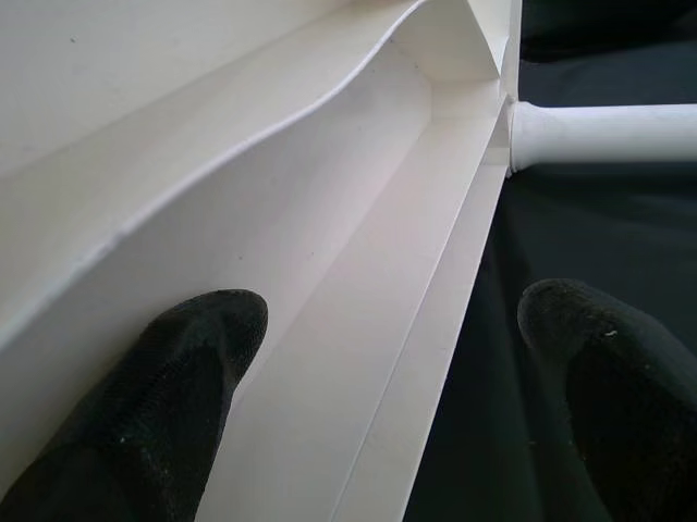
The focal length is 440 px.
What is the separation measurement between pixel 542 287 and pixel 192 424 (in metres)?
0.073

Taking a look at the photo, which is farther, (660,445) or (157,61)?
(157,61)

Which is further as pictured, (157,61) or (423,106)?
(423,106)

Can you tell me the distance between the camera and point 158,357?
2.58 inches

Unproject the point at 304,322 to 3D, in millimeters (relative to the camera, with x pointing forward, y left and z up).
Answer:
(151, 17, -21)

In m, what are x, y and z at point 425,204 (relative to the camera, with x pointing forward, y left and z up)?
(0.201, -0.032, 0.026)

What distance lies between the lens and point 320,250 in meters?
0.165

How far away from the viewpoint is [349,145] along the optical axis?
0.177 metres

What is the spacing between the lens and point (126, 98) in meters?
0.093

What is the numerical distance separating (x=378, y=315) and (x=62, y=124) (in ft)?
0.350

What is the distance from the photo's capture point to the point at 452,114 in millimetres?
245

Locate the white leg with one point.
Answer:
(610, 131)

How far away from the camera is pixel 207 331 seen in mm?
75

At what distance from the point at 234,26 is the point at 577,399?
0.111 m

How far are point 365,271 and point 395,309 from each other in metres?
0.021

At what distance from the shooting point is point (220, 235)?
104 millimetres

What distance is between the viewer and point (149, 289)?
3.63 inches

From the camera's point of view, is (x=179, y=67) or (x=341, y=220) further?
(x=341, y=220)
